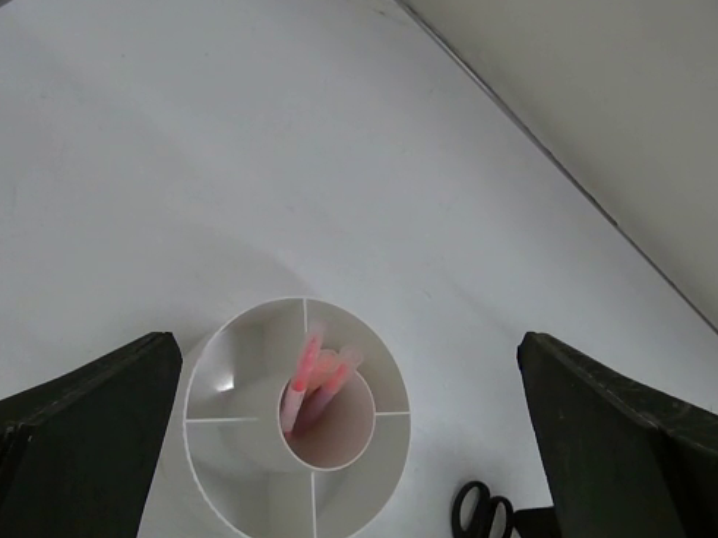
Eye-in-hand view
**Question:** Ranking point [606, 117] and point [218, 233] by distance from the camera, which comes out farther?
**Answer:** point [606, 117]

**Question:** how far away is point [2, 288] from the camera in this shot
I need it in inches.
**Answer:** 14.1 in

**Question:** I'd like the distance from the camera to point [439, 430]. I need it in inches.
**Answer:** 19.5 in

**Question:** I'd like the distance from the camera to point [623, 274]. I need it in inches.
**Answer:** 27.9 in

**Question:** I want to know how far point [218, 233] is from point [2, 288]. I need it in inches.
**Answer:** 5.9 in

